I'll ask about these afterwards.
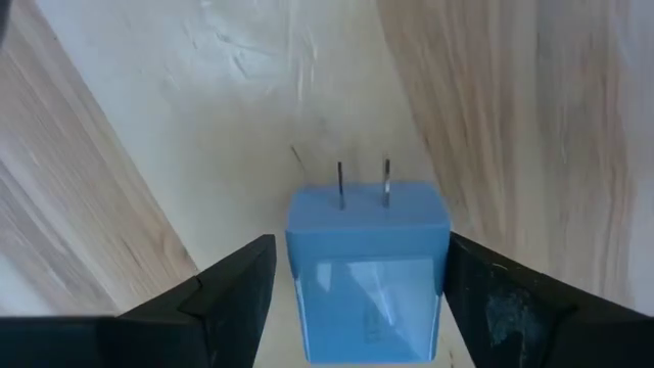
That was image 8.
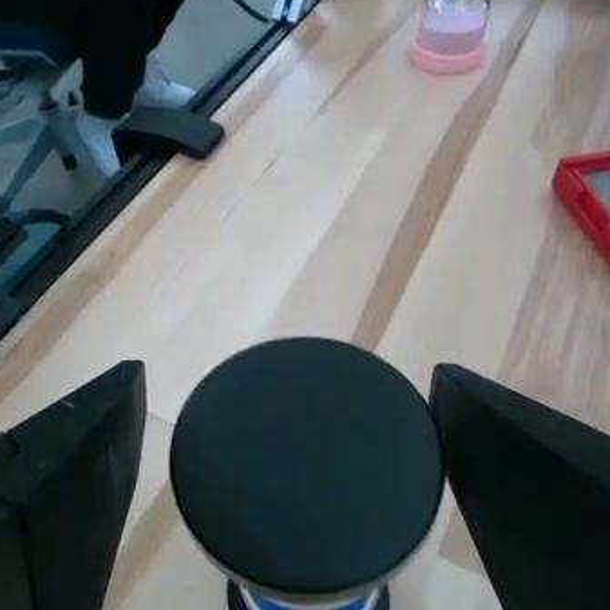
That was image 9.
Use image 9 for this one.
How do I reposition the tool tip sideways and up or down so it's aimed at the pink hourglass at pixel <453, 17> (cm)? The gripper is lined up with the pink hourglass at pixel <453, 17> once it moves 11.3 centimeters right and 8.2 centimeters up.
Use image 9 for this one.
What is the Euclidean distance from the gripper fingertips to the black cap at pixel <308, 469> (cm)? From the fingertips, the distance to the black cap at pixel <308, 469> comes to 2.2 centimeters.
